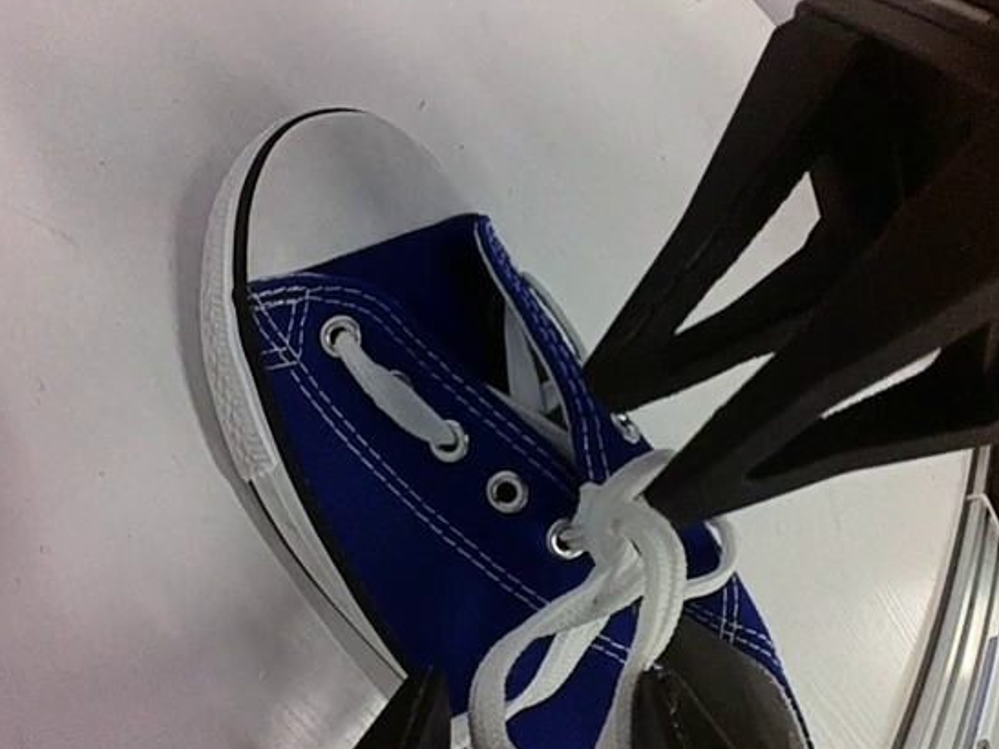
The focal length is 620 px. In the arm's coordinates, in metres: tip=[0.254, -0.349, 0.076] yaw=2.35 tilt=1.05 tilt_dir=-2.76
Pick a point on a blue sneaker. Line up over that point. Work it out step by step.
Blue sneaker: at (417, 435)
Spot straight below the gripper: (398, 682)
Gap right in the image ≈ -0.015 m, ignoring height (the point only appears right of the landing spot because of the viewpoint)
Gap up in the image ≈ 0.054 m
Image right, in the arm's axes = (cos(yaw), sin(yaw)) = (cos(2.35), sin(2.35)) = (-0.703, 0.711)
Image up, in the arm's axes = (-sin(yaw), cos(yaw)) = (-0.711, -0.703)
Move = gap right × image right + gap up × image up = -0.015 × (-0.703, 0.711) + 0.054 × (-0.711, -0.703) = (-0.028, -0.049) m
Goal = tip + move = (0.254, -0.349) + (-0.028, -0.049) = (0.226, -0.398) m
Length of the move = √((-0.028)² + (-0.049)²) = 0.056 m
Lined up already (within 0.02 m)? 0.056 ≥ 0.02, so no
